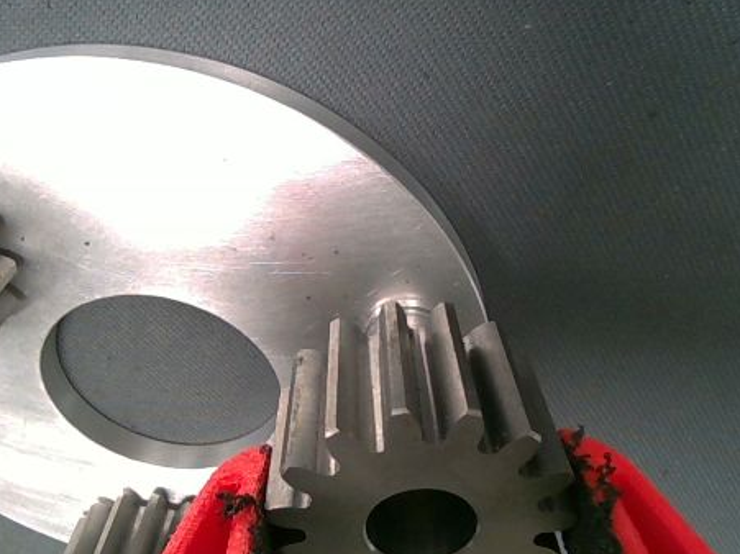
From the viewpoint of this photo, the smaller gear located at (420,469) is 8 centimeters away.
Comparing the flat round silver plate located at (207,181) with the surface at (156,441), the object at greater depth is the surface at (156,441).
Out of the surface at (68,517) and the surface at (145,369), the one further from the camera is the surface at (68,517).
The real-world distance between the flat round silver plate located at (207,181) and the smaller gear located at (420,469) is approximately 6 centimeters.
